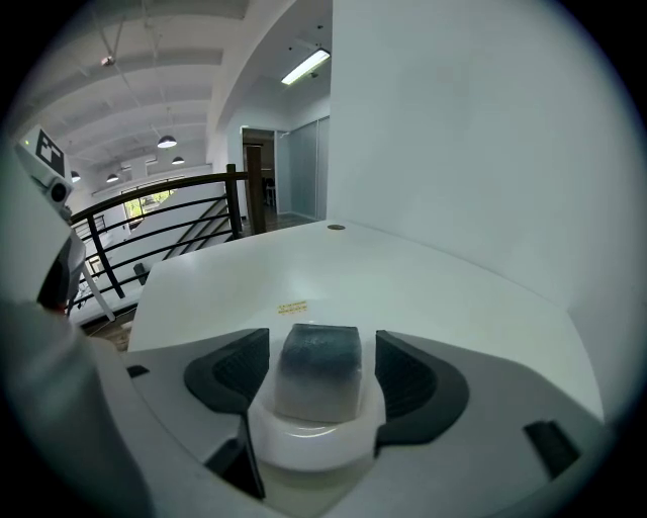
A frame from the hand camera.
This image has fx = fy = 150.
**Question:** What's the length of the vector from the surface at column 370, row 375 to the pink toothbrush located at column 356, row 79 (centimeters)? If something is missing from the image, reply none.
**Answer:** none

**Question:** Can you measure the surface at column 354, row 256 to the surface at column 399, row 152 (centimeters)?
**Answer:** 33.6

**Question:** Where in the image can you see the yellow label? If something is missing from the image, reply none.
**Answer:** column 293, row 309

